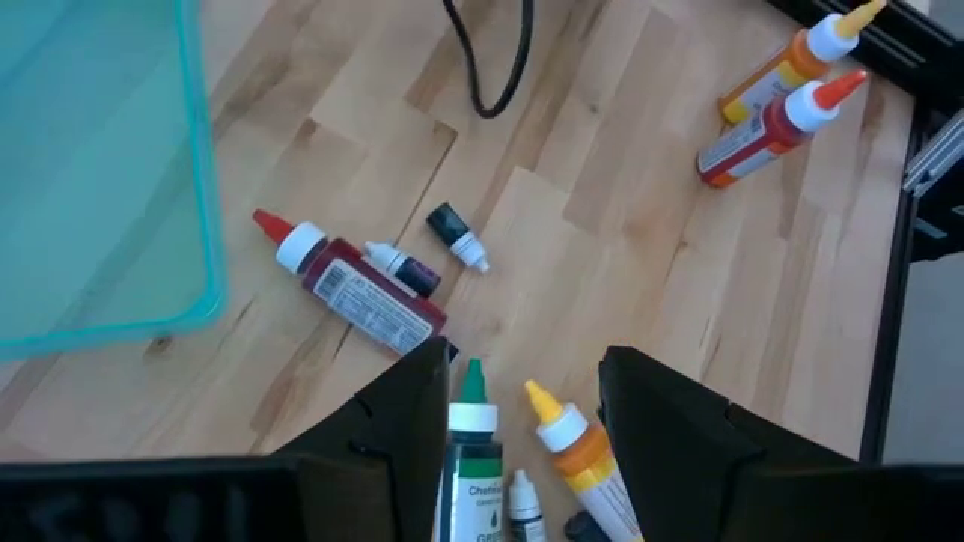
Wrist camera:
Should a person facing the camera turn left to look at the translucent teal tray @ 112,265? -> no
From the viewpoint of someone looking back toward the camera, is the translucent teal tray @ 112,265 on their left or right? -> right
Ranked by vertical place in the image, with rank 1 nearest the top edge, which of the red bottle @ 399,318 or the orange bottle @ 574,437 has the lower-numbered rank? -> the red bottle
